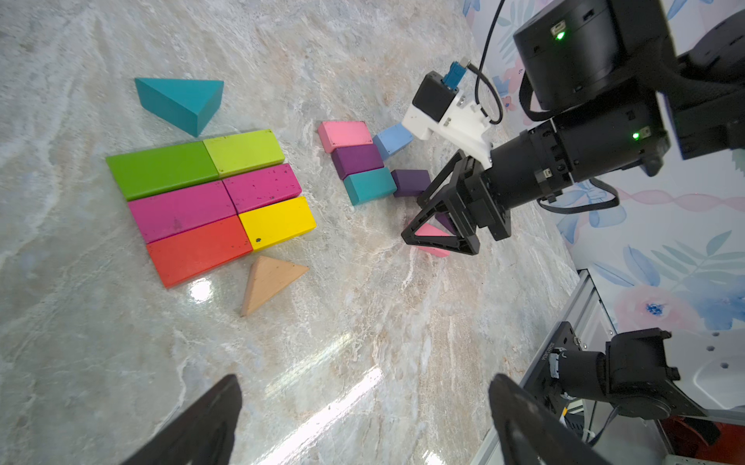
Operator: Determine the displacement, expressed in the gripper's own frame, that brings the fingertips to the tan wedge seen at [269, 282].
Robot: left 72 mm / down 28 mm / forward 96 mm
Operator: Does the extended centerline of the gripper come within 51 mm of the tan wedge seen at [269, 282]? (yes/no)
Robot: no
